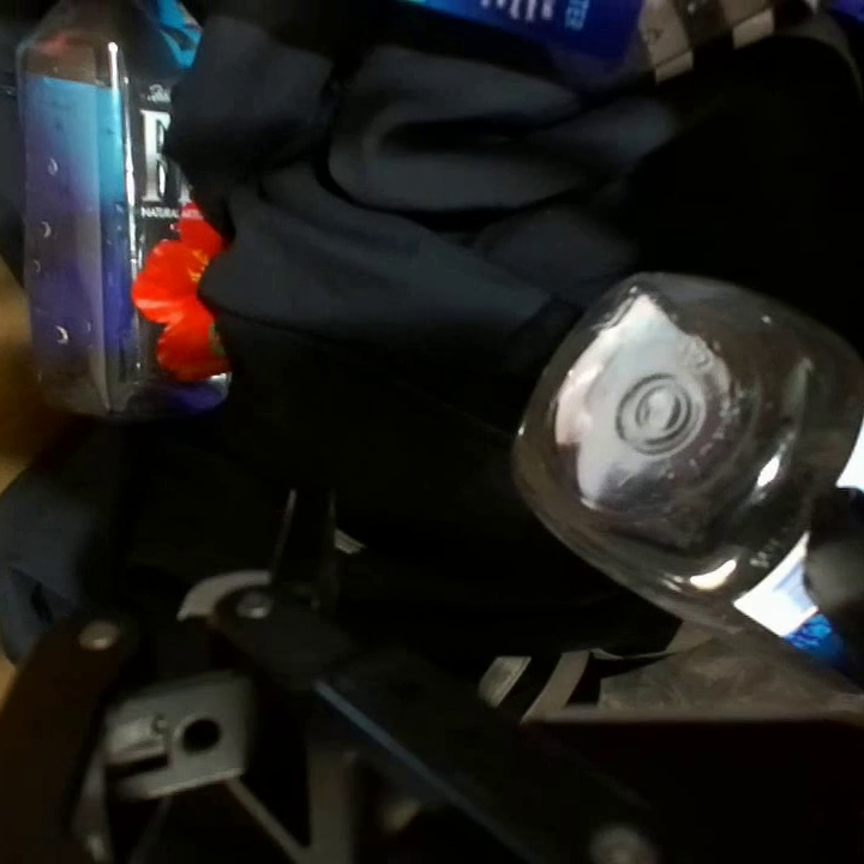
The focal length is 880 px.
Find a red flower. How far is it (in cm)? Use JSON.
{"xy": [163, 292], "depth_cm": 30.2}
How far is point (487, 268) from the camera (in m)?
0.240
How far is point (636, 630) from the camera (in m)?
0.272
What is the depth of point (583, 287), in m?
0.237
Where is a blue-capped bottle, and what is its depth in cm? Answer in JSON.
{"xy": [105, 55], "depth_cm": 28.8}
